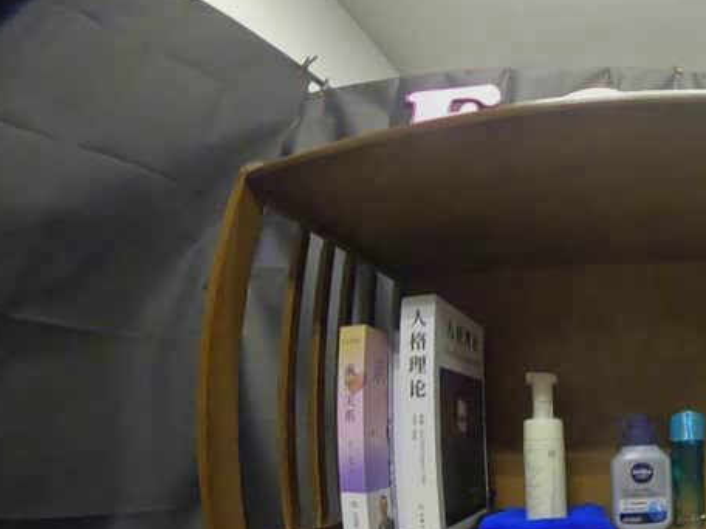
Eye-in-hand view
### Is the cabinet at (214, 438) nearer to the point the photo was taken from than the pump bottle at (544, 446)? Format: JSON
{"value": true}

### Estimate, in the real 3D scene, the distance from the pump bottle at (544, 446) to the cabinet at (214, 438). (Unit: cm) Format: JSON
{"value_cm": 31.8}

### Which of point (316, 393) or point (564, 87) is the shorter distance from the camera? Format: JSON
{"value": "point (316, 393)"}

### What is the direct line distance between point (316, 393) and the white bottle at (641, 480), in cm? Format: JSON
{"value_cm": 34.2}

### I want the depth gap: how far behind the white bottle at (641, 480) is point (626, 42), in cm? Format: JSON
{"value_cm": 196.1}

